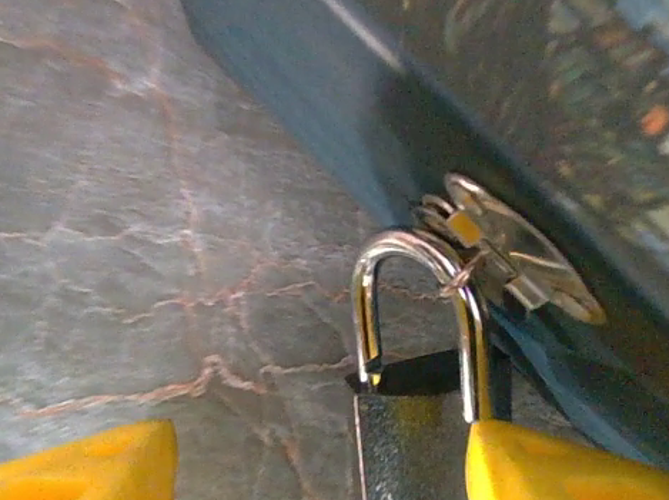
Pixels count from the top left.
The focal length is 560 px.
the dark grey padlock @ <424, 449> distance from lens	11 centimeters
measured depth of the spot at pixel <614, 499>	7 centimeters
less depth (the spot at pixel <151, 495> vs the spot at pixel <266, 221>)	The spot at pixel <151, 495>
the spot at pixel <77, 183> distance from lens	12 centimeters
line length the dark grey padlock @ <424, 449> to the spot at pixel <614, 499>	5 centimeters
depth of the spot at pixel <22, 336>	12 centimeters
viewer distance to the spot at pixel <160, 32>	13 centimeters
